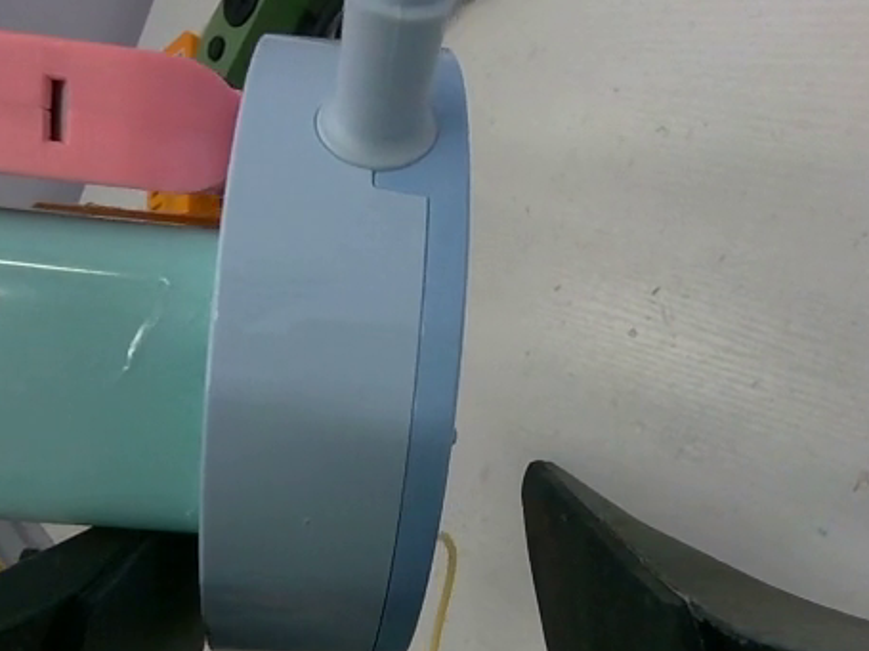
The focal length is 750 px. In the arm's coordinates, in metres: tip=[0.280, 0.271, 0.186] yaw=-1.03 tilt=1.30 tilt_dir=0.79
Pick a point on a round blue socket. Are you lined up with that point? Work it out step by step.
Round blue socket: pixel (329, 342)
Where the gripper would land if it went straight down: (373, 480)
Offset right in the image: about 0.043 m (measured parallel to the ground, though from here the point appears left of the landing spot)
Offset up in the image: about 0.000 m
Image right, in the arm's axes = (cos(yaw), sin(yaw)) = (cos(-1.03), sin(-1.03)) = (0.515, -0.857)
Image up, in the arm's axes = (-sin(yaw), cos(yaw)) = (0.857, 0.515)
Move = offset right * image right + offset up * image up = 0.043 * (0.515, -0.857) + 0.000 * (0.857, 0.515) = (0.022, -0.037) m
New position = tip + move = (0.280, 0.271) + (0.022, -0.037) = (0.302, 0.234) m
Length of the move = sqrt(0.022^2 + (-0.037)^2) = 0.043 m
Lined up (within 0.02 m)? 0.043 >= 0.02, so no
